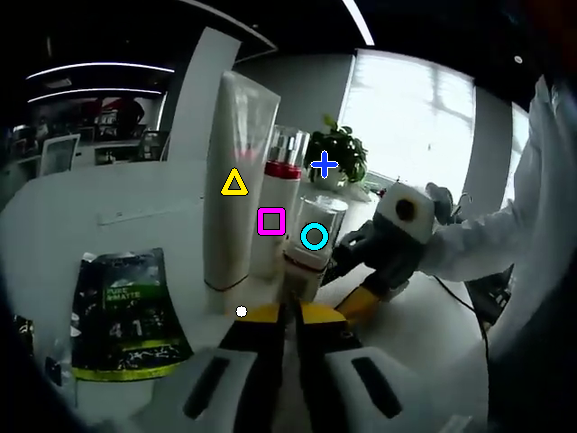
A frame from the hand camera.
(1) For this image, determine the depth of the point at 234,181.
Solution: ~113 mm
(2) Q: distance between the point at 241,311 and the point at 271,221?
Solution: ~93 mm
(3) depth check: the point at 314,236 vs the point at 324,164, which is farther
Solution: the point at 324,164
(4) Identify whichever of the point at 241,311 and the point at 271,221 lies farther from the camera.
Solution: the point at 271,221
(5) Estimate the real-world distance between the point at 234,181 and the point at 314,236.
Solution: ~59 mm
